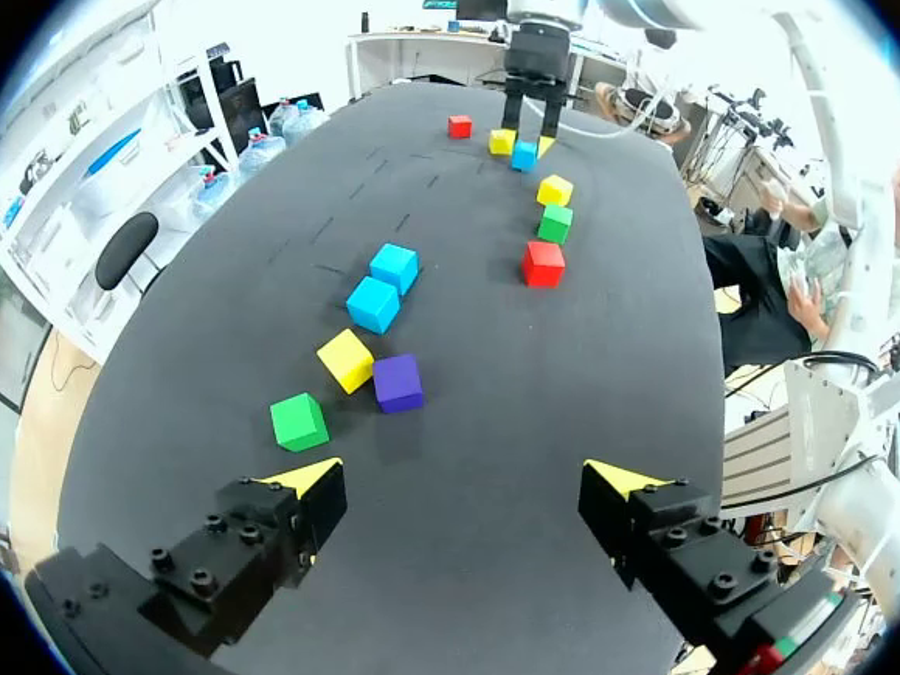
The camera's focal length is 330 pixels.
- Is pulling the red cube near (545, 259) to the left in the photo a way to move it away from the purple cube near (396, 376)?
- no
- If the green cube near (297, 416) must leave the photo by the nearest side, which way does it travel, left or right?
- left
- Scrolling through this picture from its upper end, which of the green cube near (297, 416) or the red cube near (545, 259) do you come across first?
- the red cube
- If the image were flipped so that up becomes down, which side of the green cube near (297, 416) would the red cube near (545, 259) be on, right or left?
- right
